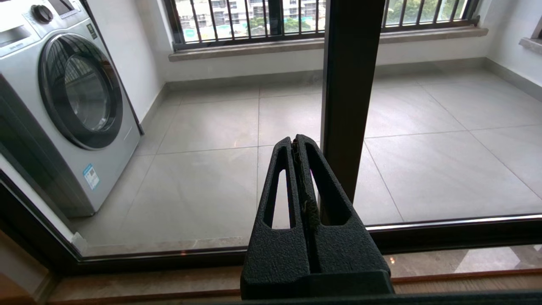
### Does the bottom track at (444, 235) lie beyond 7 ft of the camera? Write 1 for yes and 0 for no.
0

### Does pixel (334, 36) lie beyond 4 ft of the camera? Write 1 for yes and 0 for no.
0

### Does pixel (114, 230) lie beyond 10 ft of the camera? Write 1 for yes and 0 for no.
0

### Does pixel (243, 123) lie beyond 4.4 ft of the camera? Write 1 for yes and 0 for no.
1

### Does pixel (177, 113) lie beyond 2.9 ft of the camera? Write 1 for yes and 0 for no.
1

### Does pixel (98, 73) lie beyond 2.8 ft of the camera? Write 1 for yes and 0 for no.
1

### Are the camera and pixel (209, 90) separated by more than 4.1 ft? Write 1 for yes and 0 for no.
1

